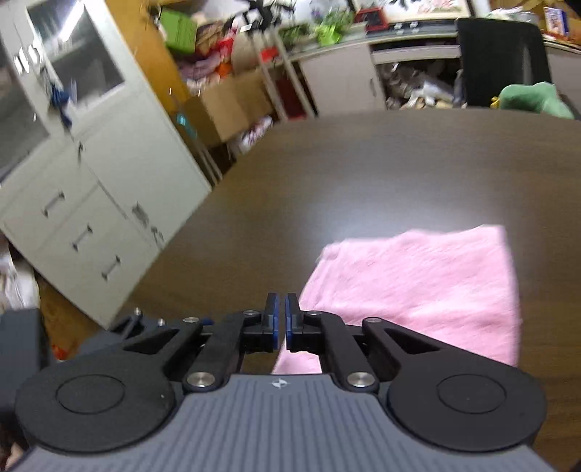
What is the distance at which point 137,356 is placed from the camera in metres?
0.060

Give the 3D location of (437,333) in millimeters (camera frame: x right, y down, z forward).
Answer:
(102, 64, 149)

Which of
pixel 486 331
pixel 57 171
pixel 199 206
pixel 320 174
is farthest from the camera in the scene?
pixel 57 171

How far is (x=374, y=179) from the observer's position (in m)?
0.318

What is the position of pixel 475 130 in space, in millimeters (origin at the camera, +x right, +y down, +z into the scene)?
(297, -163, 313)

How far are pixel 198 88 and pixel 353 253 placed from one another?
181.6cm

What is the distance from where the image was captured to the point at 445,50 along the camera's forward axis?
0.892m

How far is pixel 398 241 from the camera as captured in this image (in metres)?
0.220

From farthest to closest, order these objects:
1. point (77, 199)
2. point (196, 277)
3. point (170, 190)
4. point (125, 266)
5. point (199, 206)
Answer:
point (170, 190), point (125, 266), point (77, 199), point (199, 206), point (196, 277)

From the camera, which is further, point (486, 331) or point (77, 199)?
point (77, 199)

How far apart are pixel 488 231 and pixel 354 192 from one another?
0.556 ft

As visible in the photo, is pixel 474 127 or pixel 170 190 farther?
pixel 170 190

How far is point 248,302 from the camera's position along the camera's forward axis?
25.8cm

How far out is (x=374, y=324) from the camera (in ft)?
0.283

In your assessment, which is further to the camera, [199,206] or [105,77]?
[105,77]

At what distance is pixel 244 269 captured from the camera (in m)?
0.292

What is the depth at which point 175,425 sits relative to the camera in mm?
41

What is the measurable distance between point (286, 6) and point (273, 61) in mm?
395

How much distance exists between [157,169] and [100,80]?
0.479m

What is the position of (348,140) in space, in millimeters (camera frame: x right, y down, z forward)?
(110, -158, 414)

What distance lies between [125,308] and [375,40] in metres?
1.433

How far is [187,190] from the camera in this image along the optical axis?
1162 mm

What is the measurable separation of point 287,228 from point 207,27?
6.640 ft
